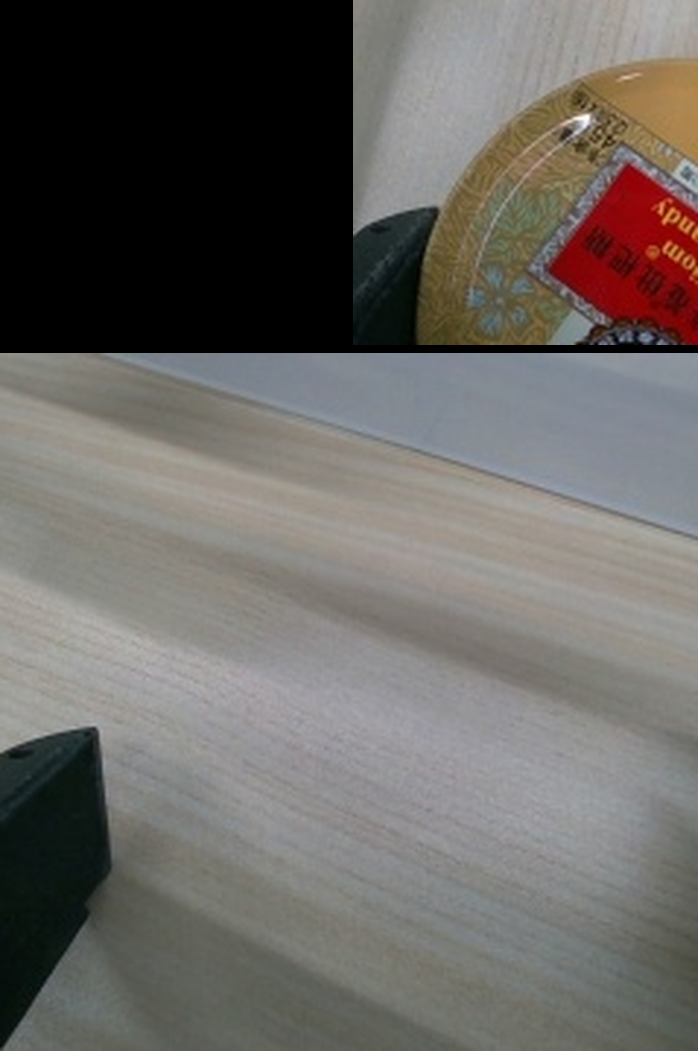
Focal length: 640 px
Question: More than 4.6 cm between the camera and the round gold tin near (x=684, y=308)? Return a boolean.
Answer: True

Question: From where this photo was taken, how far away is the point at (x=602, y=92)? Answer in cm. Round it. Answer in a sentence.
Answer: The point at (x=602, y=92) has a depth from the camera of 8 cm.

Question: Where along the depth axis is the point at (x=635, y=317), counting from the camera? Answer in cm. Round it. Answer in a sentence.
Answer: Seen from the camera, the point at (x=635, y=317) lies at a depth of 8 cm.

